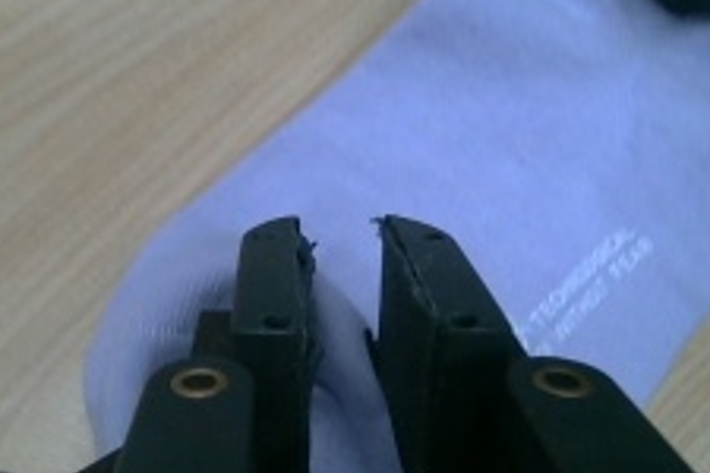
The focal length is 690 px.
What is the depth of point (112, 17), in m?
0.15
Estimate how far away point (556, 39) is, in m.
0.14
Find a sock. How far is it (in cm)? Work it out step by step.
Position in the image: (613, 137)
Endpoints: (341, 80), (664, 366)
Apparent size = sqrt((664 - 341)**2 + (366 - 80)**2) = 431 px
Physical size ~ 8.0 cm
Distance from the camera = focal length * physical size / apparent size = 690 * 8.0 / 431 = 12.8 cm
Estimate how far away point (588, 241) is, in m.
0.12
